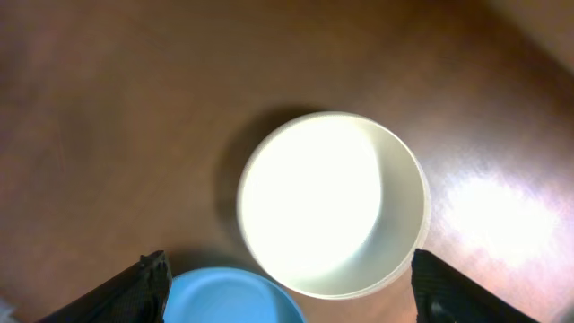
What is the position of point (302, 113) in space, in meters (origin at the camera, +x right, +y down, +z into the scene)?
(0.022, -0.056, 0.347)

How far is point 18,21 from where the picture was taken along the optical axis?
0.339 m

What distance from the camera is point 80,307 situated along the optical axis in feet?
0.199

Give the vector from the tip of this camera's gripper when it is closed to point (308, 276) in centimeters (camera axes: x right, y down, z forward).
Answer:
(3.0, 10.5, 25.5)

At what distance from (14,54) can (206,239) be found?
316 mm

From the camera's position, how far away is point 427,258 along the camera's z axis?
83 mm

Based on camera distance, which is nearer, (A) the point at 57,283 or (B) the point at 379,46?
(B) the point at 379,46

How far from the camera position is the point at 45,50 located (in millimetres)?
341

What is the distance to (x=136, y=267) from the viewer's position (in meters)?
0.079

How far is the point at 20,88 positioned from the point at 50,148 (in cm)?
7.8

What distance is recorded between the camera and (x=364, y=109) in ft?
1.136

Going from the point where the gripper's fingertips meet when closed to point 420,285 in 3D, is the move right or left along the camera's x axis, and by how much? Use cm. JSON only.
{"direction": "right", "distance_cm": 4.0}

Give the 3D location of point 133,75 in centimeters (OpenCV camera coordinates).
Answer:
(-18.0, -10.0, 34.4)

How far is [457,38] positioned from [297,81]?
0.639 ft

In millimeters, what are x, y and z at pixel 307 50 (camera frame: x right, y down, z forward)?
(27, -128, 340)

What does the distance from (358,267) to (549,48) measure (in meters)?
0.343

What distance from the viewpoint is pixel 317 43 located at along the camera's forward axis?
13.36 inches

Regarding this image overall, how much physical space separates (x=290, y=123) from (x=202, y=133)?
10.6 cm

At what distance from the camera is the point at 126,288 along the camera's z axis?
0.071 meters

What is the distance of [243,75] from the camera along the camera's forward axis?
1.126 ft

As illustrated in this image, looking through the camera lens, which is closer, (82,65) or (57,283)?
(82,65)

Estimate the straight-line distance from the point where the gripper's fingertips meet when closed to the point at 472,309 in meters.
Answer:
0.053

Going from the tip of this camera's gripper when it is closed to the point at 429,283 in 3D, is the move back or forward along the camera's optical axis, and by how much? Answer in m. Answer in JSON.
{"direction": "back", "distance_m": 0.017}

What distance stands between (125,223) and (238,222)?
14.1 cm
